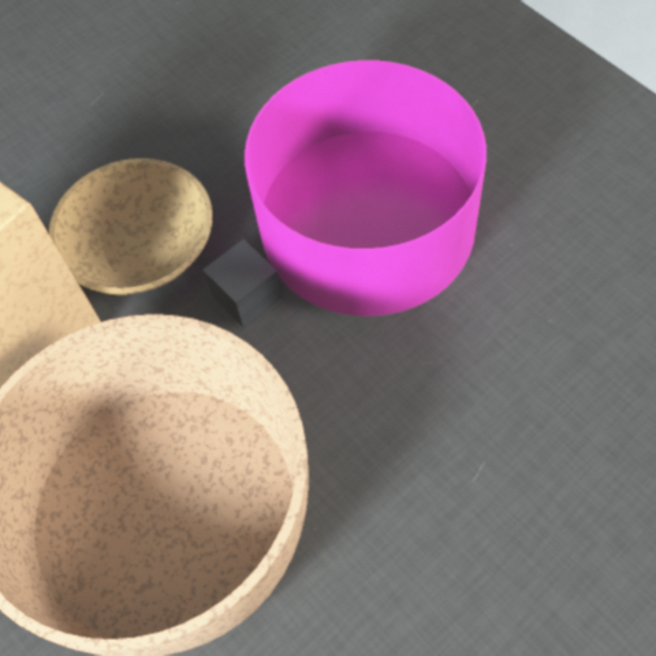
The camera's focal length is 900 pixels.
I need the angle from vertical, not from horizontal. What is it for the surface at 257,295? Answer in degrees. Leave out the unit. 1
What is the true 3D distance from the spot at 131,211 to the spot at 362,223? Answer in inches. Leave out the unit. 5
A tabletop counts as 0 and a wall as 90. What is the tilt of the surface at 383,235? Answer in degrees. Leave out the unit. 0
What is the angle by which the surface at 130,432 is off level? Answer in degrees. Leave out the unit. 0
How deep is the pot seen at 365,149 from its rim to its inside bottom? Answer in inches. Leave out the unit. 2
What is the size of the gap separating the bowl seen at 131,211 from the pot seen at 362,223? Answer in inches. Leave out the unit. 1
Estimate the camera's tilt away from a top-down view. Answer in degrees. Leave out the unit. 28
